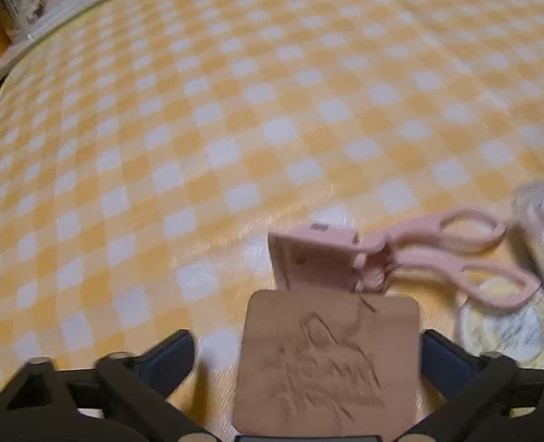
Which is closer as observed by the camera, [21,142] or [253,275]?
[253,275]

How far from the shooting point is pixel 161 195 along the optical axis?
0.740ft

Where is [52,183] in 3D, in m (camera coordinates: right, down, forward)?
(-0.172, -0.031, 0.252)

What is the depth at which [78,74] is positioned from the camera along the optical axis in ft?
1.100

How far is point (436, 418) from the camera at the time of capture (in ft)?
0.205

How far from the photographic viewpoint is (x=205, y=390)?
6.26 inches

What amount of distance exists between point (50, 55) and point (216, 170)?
14.20 inches

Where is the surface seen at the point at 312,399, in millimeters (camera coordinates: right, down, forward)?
(12, 58, 110)

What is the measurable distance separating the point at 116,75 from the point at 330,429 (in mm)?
337

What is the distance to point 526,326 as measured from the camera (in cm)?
12.9

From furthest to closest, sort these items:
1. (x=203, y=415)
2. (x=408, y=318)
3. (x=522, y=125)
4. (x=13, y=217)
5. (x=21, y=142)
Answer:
(x=21, y=142) > (x=13, y=217) > (x=522, y=125) > (x=203, y=415) > (x=408, y=318)

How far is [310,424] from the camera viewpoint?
10.6 cm

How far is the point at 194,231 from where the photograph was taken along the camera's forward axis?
0.680 ft

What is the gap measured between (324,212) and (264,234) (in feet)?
0.113

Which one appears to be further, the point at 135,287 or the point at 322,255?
the point at 135,287

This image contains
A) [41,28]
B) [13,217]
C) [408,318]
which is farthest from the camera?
[41,28]

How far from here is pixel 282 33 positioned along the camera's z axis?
0.299 m

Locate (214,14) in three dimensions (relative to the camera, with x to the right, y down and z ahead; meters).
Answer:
(-0.063, -0.212, 0.338)

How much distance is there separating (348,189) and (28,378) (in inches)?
7.03

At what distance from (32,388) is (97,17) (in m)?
0.494

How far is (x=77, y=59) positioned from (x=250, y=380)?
40.4cm

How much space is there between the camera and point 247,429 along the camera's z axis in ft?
0.355

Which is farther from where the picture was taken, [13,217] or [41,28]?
[41,28]
